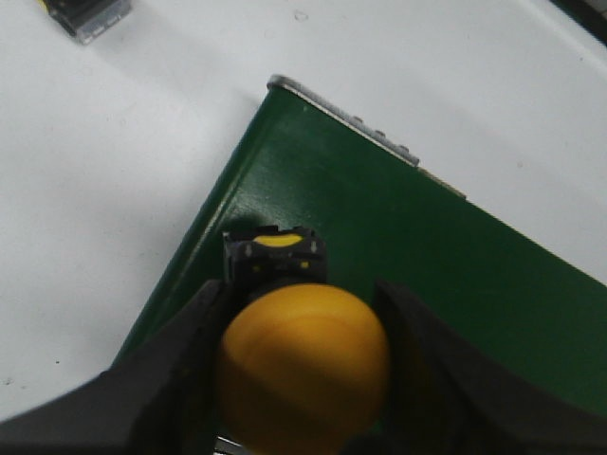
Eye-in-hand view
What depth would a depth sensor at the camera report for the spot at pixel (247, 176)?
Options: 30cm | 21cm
21cm

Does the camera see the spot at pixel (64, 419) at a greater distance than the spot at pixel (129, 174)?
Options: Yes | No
No

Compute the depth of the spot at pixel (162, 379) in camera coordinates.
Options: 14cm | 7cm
7cm

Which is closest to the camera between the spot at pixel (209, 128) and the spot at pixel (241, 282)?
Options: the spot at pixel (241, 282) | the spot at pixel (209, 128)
the spot at pixel (241, 282)

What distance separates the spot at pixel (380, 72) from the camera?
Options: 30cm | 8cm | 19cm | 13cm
30cm

